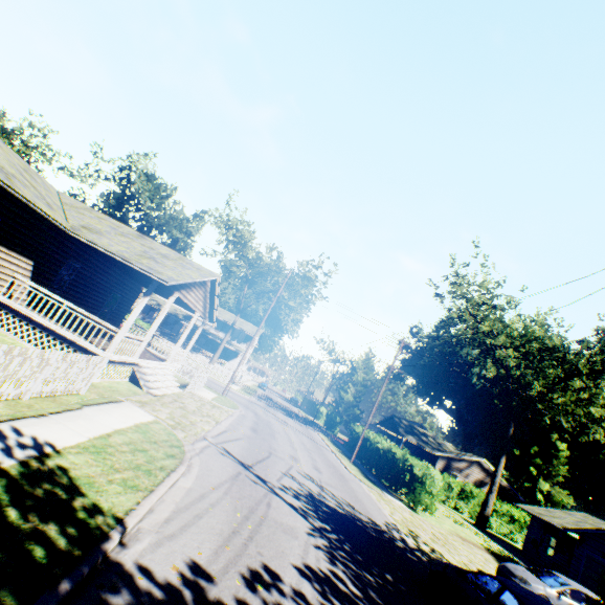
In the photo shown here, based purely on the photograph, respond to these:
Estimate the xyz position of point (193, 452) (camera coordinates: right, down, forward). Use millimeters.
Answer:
(-3446, 4722, 10496)

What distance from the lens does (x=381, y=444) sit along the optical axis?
2975 cm

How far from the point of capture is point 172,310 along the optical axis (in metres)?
59.5

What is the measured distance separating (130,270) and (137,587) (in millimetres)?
14370

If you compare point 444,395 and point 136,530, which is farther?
point 444,395

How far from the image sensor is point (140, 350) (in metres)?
14.9

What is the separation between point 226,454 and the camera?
1217 centimetres

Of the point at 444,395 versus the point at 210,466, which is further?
the point at 444,395

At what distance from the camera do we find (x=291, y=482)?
1324cm

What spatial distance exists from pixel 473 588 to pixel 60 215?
18.0 m

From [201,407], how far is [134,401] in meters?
5.63

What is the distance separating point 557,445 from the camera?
179ft

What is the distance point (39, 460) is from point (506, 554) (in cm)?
3044

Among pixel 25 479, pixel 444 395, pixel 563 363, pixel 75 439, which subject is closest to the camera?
pixel 25 479

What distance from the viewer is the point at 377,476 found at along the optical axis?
29190 mm

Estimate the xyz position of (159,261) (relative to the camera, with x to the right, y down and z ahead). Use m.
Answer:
(-6.48, -1.87, 14.97)

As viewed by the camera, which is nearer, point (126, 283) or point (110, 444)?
point (110, 444)

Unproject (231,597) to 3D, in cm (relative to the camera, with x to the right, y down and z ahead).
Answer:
(-109, 454, 519)

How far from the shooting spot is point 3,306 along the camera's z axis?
12477 millimetres

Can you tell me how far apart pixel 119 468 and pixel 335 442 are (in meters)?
36.3

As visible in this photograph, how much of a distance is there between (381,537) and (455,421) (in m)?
78.2

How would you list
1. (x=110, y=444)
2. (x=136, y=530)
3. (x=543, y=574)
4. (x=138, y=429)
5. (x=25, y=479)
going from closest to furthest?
1. (x=25, y=479)
2. (x=136, y=530)
3. (x=110, y=444)
4. (x=138, y=429)
5. (x=543, y=574)

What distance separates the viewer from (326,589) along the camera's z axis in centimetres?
686
